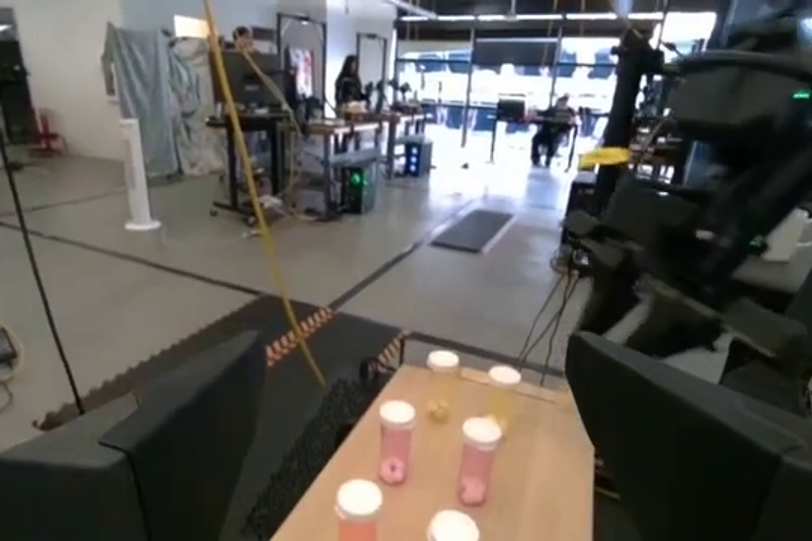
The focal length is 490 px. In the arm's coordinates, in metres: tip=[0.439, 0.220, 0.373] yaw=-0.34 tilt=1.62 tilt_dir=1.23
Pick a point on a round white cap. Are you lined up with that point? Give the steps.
Round white cap: pixel (399, 414)
Going straight down, the gripper lands: below the image
Error right in the image ≈ 0.016 m
Error up in the image ≈ 0.210 m
Image right, in the arm's axes = (cos(yaw), sin(yaw)) = (cos(-0.34), sin(-0.34)) = (0.943, -0.333)
Image up, in the arm's axes = (-sin(yaw), cos(yaw)) = (0.333, 0.943)
Move = error right × image right + error up × image up = 0.016 × (0.943, -0.333) + 0.210 × (0.333, 0.943) = (0.085, 0.193) m
Goal = tip + move = (0.439, 0.220) + (0.085, 0.193) = (0.524, 0.413) m
Distance to move = √(0.085² + 0.193²) = 0.211 m
Lined up (within 0.02 m)? 0.211 ≥ 0.02, so no
